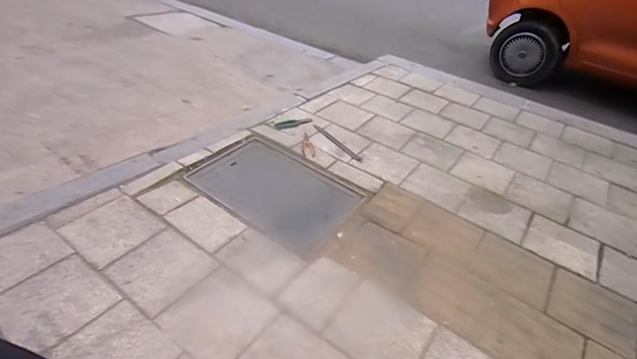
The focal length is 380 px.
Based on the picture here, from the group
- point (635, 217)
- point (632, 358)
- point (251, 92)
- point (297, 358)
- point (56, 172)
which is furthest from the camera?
point (251, 92)

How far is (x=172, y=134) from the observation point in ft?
5.63

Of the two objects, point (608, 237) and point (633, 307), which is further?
point (608, 237)

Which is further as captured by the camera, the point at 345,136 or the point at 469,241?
the point at 345,136

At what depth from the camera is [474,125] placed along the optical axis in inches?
79.18

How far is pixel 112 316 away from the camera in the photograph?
99.2cm

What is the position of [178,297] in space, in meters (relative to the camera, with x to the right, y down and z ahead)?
(-0.387, 0.326, 1.058)

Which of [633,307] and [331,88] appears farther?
[331,88]

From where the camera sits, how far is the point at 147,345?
94.1cm

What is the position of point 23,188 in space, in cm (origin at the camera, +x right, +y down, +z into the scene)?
(-100.4, 3.0, 129.8)

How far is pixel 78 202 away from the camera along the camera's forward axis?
51.07 inches

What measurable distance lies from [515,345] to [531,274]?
299mm

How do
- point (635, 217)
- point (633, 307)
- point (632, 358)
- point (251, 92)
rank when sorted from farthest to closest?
point (251, 92)
point (635, 217)
point (633, 307)
point (632, 358)

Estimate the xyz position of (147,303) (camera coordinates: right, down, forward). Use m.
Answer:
(-0.467, 0.336, 1.040)

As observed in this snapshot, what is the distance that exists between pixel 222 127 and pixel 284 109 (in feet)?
1.12

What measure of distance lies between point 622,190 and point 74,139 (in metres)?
2.40

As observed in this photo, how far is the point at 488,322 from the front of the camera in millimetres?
1099

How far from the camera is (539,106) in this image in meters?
2.27

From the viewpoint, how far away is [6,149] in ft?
4.86

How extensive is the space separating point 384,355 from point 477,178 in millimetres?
957

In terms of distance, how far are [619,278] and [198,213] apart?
144.0 cm

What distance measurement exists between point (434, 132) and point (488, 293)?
0.91 metres

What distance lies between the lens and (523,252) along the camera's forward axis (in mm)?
1344
